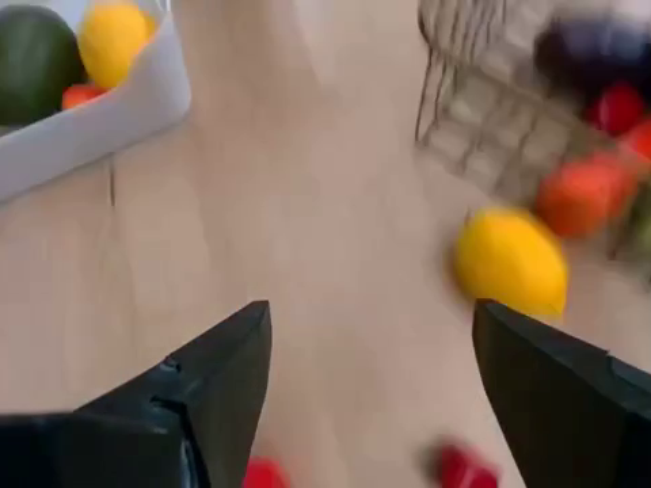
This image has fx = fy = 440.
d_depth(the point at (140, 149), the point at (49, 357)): 4cm
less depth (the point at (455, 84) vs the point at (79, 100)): the point at (79, 100)
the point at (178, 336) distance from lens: 26cm
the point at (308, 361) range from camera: 26cm
